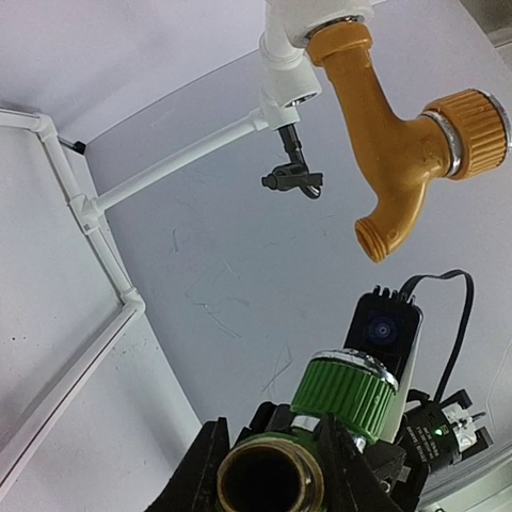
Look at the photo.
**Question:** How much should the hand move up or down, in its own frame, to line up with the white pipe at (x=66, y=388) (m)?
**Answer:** down 0.224 metres

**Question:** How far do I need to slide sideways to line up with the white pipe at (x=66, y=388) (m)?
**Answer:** left 0.256 metres

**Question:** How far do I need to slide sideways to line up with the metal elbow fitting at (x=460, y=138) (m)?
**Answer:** right 0.073 metres

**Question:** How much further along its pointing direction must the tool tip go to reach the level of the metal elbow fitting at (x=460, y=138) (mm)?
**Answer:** 72 millimetres

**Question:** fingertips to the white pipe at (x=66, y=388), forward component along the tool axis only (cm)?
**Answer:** 19.6 centimetres

